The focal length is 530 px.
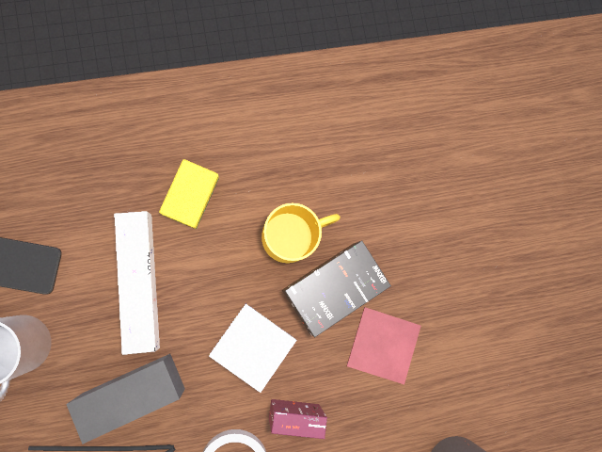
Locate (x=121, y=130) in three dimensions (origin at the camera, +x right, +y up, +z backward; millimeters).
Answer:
(-268, 143, -799)

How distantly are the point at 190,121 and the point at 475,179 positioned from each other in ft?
1.493

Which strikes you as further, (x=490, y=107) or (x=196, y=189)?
(x=490, y=107)

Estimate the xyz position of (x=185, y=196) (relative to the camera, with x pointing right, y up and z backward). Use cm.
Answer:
(-16.6, 4.3, -77.2)

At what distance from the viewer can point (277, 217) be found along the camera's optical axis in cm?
80.6

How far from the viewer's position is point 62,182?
782mm

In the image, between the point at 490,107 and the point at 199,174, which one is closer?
the point at 199,174

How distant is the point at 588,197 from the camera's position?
86.8cm

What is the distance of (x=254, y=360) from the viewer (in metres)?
0.756

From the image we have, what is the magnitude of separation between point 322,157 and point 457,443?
18.23 inches

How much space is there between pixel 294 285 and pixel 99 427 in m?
0.311

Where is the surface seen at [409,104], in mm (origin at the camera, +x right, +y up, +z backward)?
(173, 193, -851)

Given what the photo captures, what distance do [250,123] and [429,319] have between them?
0.407 m

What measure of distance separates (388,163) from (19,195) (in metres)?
0.552

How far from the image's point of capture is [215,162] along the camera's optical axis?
80.9 cm

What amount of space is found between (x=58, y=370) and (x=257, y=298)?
296 mm

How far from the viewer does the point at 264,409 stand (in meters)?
0.779

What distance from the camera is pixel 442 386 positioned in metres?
0.810

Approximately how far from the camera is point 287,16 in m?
1.623

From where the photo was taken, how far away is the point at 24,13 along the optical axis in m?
1.539

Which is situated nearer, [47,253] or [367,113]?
[47,253]
